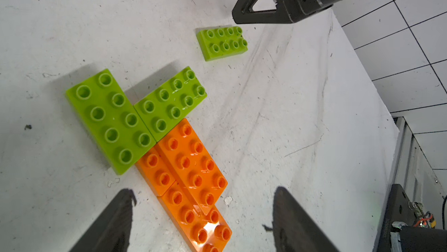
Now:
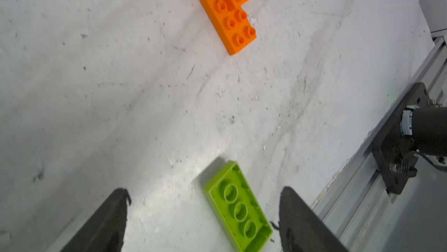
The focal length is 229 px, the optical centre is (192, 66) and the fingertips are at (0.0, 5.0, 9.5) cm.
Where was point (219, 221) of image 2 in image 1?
out of view
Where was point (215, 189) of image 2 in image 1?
out of view
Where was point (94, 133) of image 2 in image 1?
out of view
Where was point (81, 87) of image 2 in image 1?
out of view
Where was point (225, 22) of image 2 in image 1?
[193, 233]
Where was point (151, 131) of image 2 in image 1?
out of view
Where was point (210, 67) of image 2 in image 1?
out of view
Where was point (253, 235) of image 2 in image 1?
out of view
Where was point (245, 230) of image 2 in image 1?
out of view
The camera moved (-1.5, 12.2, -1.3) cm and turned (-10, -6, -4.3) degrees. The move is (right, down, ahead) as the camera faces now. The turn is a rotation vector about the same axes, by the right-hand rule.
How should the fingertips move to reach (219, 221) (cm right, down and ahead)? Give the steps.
Same point in image 1: out of view, so can't triangulate
Depth by eye ~ 18.0 cm
Right of the camera ~ 2.1 cm
Down from the camera ~ 11.4 cm
Offset = (right, down, depth) - fingertips = (2.1, 11.4, 18.0) - (0.0, 5.0, 9.5) = (2.1, 6.4, 8.5) cm
Between the fingers? no
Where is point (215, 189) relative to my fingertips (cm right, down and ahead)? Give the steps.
Same point in image 1: out of view, so can't triangulate
Depth by eye ~ 17.1 cm
Right of the camera ~ 1.7 cm
Down from the camera ~ 8.6 cm
Offset = (right, down, depth) - fingertips = (1.7, 8.6, 17.1) - (0.0, 5.0, 9.5) = (1.7, 3.6, 7.6) cm
Between the fingers? no
